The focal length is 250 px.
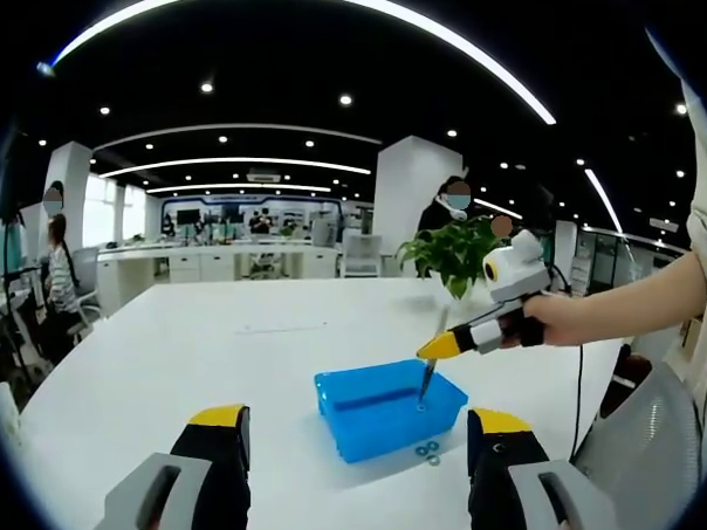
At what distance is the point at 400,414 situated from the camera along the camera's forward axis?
11.16 inches

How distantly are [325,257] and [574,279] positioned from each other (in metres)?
5.609

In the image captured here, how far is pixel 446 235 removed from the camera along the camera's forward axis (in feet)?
2.536

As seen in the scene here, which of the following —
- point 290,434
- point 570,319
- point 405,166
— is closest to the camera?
point 570,319

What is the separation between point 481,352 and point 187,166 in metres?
6.256

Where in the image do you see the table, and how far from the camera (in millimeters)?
[206, 349], 417 millimeters

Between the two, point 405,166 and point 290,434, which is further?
point 405,166

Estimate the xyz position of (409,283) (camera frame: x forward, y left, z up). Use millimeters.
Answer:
(1242, -285, -94)

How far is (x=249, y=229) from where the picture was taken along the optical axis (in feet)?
16.478

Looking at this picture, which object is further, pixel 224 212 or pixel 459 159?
pixel 224 212

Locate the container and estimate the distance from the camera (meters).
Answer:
(378,440), 0.205 meters

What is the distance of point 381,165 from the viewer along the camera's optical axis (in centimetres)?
393.8

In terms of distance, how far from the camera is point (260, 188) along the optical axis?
16.586 feet

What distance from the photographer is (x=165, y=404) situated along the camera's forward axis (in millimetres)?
233

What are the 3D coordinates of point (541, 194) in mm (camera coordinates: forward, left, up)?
(1528, -1511, 624)

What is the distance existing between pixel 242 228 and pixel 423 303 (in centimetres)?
506.2

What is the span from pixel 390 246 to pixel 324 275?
1190 millimetres

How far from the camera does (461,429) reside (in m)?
0.248

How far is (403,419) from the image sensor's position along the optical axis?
0.898 feet
